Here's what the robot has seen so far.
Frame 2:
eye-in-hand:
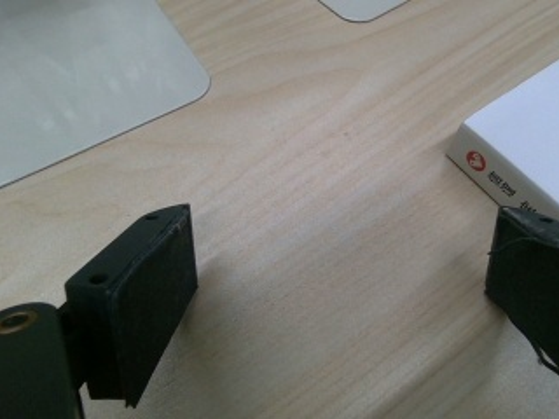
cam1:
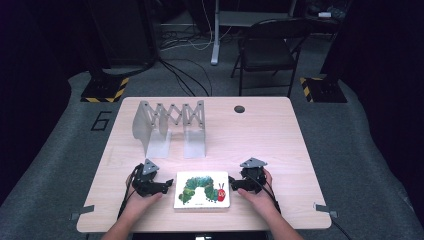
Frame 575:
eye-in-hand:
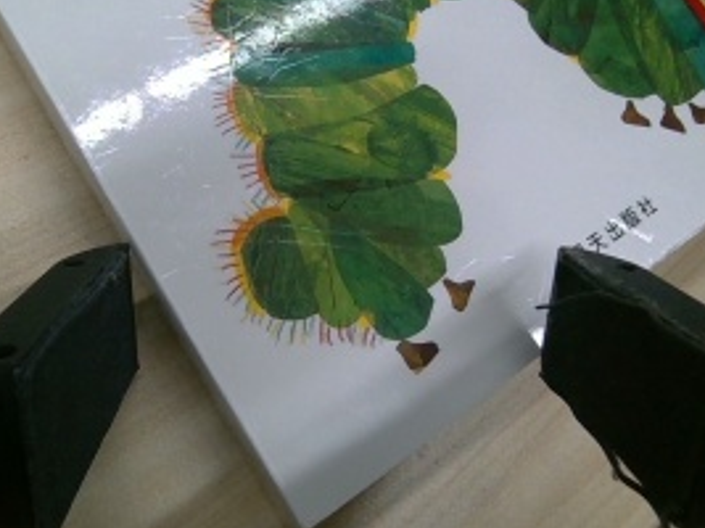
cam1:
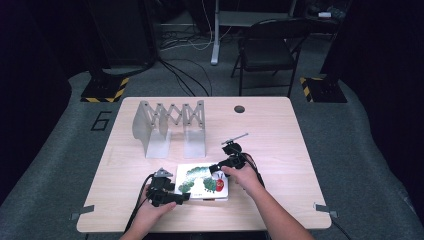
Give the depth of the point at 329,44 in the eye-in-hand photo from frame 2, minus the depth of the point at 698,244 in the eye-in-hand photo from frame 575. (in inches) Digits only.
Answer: -1.2
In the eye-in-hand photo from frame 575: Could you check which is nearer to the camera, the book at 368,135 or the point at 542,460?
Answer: book at 368,135
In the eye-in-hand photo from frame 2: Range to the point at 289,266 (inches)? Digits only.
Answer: 4.2
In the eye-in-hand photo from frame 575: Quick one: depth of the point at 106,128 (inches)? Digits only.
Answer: 3.6
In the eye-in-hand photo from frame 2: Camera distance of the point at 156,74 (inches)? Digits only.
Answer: 5.7
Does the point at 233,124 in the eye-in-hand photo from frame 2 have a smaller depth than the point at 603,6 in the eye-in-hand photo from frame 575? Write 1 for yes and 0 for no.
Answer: 1
